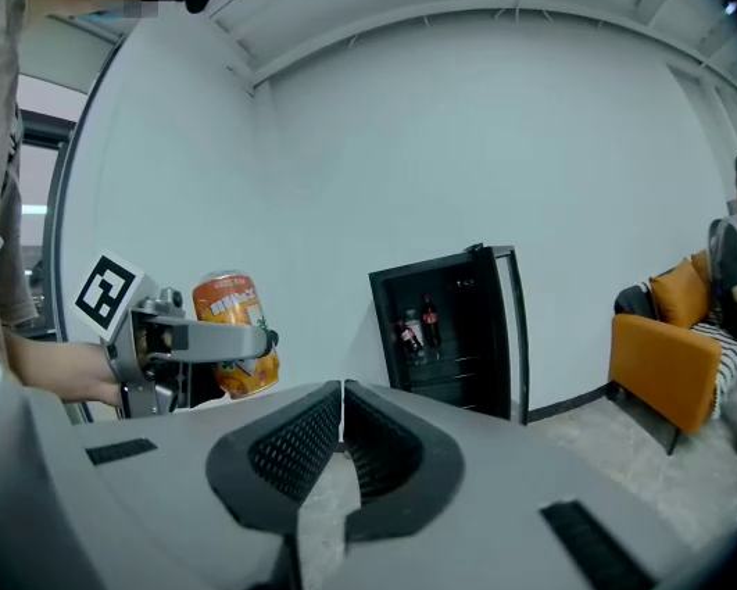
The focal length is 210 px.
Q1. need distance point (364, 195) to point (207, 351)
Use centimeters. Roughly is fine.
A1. 113 cm

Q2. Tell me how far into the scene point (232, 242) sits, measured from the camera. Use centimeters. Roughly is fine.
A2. 93 cm

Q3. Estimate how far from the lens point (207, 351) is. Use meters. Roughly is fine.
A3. 0.13 m

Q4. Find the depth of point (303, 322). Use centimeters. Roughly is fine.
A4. 122 cm

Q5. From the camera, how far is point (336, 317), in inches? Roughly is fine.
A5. 46 in

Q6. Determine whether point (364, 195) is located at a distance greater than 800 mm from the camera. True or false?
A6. true

